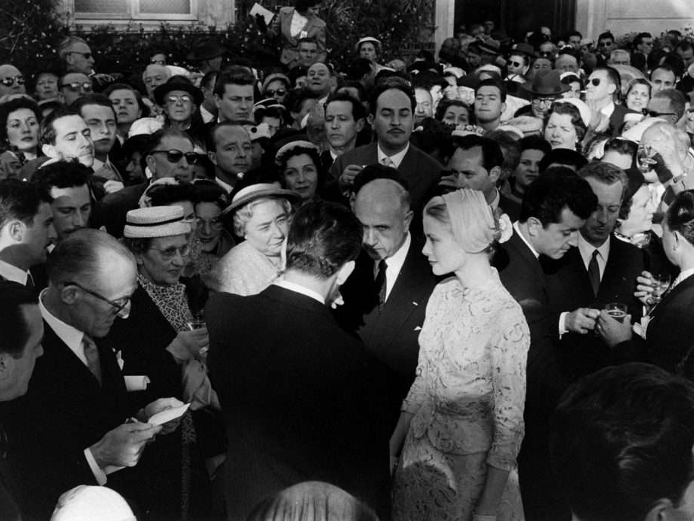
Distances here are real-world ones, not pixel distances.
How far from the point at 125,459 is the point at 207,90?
5580mm

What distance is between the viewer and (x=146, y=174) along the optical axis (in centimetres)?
485

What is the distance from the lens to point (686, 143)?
5163 mm

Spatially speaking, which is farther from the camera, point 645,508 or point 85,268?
point 85,268

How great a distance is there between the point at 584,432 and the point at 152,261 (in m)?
2.22

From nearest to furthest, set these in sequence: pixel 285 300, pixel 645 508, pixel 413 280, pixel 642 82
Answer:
pixel 645 508
pixel 285 300
pixel 413 280
pixel 642 82

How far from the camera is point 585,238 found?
4045 mm

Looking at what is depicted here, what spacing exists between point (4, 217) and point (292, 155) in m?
1.87

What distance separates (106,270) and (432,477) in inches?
51.7

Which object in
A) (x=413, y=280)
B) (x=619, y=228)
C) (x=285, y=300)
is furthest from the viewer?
(x=619, y=228)

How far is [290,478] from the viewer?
2.31 metres

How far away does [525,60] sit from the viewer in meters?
10.5

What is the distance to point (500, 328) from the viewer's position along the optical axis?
2705mm

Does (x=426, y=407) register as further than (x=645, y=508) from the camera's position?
Yes

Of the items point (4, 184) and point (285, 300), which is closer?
point (285, 300)

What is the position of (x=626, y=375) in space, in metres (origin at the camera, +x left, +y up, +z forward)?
(-0.58, -0.24, 1.68)

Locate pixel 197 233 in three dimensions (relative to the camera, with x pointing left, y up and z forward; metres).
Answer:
(0.74, 0.13, 4.10)

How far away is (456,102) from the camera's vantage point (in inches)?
261

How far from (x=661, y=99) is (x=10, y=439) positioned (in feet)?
19.5

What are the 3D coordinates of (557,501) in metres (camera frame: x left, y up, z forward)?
(-0.87, -0.99, 3.37)

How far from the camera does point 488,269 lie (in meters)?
2.85

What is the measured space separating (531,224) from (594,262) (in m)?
0.70

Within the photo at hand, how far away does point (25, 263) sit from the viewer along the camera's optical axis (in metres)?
3.24
